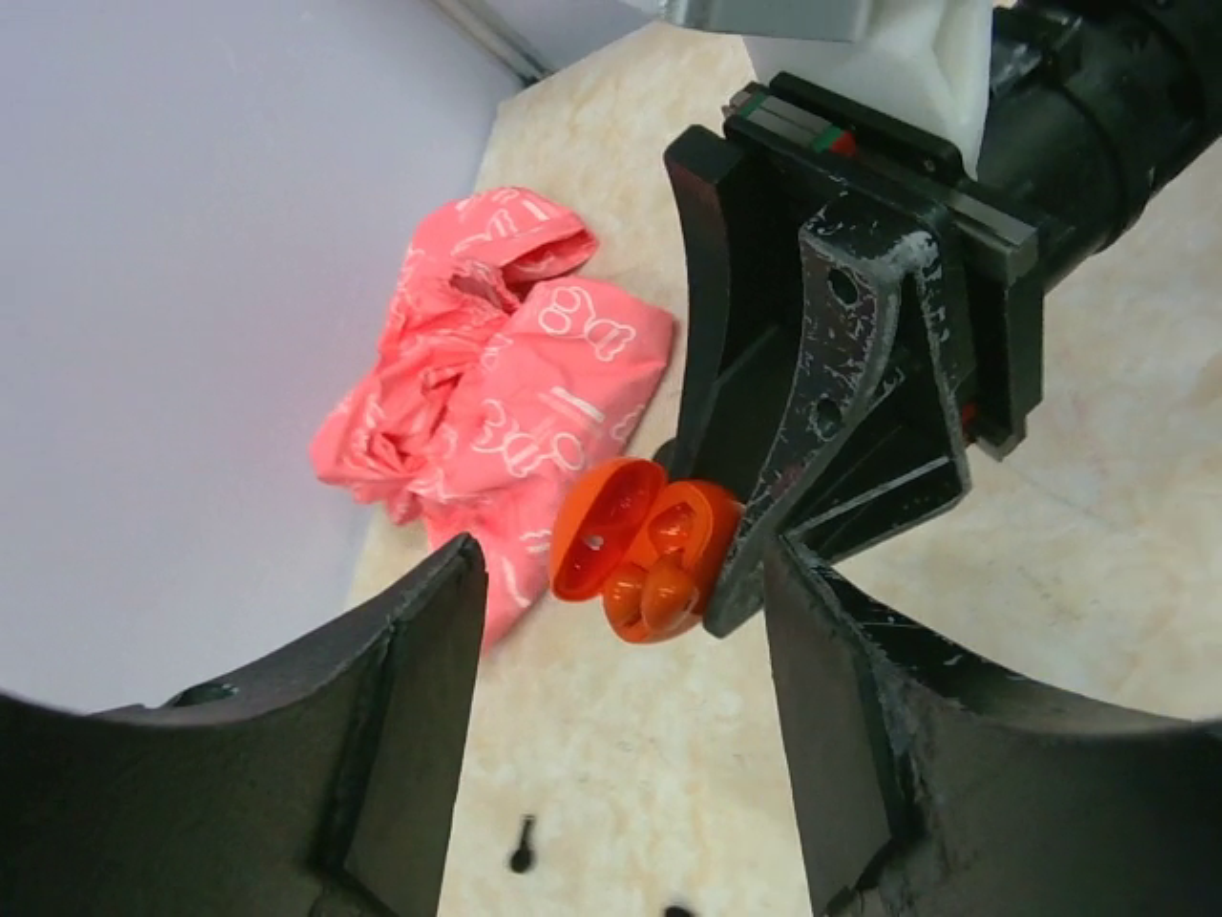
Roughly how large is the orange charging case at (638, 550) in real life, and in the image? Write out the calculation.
True size: about 4.5 cm
Endpoints: (557, 518), (715, 580)
Size in pixels = sqrt((715 - 557)^2 + (580 - 518)^2) = 170 px
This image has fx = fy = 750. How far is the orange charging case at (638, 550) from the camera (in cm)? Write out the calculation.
Distance = focal length * true size / size in pixels = 750 * 4.5 / 170 = 19.9 cm
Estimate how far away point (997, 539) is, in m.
0.336
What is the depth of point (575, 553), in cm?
19.9
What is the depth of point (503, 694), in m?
0.525
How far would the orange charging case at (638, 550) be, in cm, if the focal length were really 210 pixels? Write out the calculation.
Distance = focal length * true size / size in pixels = 210 * 4.5 / 170 = 5.6 cm
